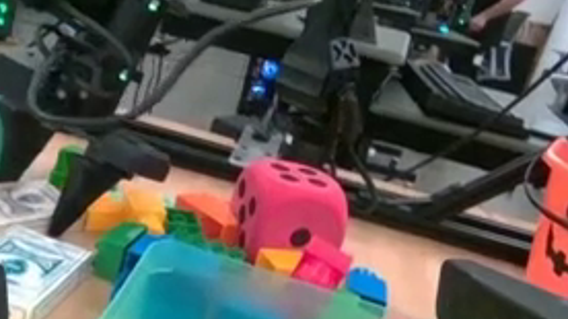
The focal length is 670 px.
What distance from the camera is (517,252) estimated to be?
75.1cm

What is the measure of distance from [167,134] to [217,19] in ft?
1.227

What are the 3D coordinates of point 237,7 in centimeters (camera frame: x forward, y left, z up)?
(117.6, 8.5, 26.7)

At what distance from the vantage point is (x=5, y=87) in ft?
1.594

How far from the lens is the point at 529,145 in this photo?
1.064 meters

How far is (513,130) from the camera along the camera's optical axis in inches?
42.07

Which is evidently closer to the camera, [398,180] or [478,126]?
[398,180]

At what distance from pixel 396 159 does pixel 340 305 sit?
0.643 metres

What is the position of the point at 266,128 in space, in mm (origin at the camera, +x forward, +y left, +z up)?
(894, 27, 41)

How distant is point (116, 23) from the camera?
0.484 metres

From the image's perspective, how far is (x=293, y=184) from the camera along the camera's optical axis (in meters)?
0.542

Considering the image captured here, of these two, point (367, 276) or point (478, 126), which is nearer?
point (367, 276)

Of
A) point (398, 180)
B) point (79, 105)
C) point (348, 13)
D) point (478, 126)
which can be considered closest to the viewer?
point (79, 105)

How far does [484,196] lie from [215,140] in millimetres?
312

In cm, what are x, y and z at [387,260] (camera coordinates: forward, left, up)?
(67.1, -9.6, -9.7)

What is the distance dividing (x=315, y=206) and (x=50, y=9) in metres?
0.253

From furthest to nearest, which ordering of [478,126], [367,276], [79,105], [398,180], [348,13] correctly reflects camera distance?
[478,126]
[398,180]
[348,13]
[367,276]
[79,105]

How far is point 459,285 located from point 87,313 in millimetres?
364

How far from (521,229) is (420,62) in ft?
1.559

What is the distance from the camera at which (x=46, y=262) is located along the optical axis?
0.437 meters

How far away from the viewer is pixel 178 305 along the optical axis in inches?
16.50

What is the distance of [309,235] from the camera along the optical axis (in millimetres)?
545

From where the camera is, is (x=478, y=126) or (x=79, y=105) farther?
(x=478, y=126)
